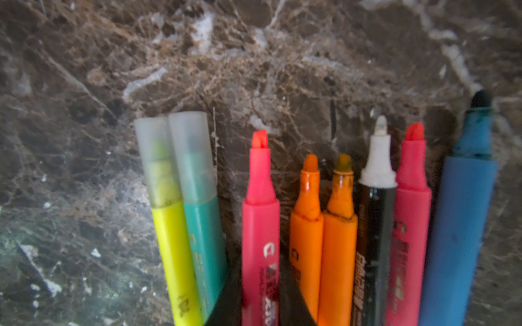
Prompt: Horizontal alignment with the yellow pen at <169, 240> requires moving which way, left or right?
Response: left

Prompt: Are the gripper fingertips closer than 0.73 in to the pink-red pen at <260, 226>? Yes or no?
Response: no

